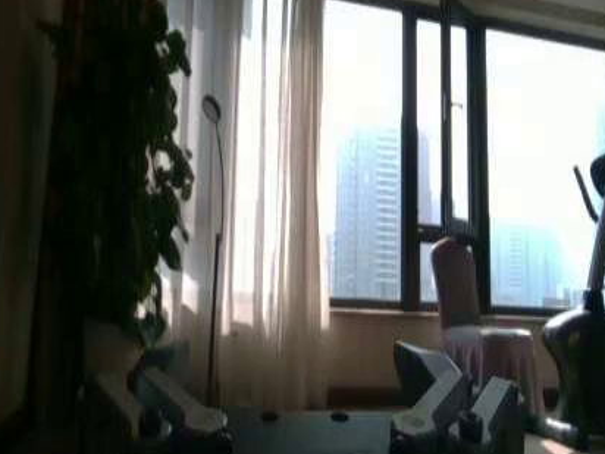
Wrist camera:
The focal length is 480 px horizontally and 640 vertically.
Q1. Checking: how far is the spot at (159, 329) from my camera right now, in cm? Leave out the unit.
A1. 224.6

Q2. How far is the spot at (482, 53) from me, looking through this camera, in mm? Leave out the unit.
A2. 4012

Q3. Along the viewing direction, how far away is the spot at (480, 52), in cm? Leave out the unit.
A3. 401.3

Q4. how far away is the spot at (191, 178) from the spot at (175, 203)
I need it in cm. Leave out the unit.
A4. 18.7

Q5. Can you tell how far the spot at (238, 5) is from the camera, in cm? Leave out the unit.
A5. 324.7

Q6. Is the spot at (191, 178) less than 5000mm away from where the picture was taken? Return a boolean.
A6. True

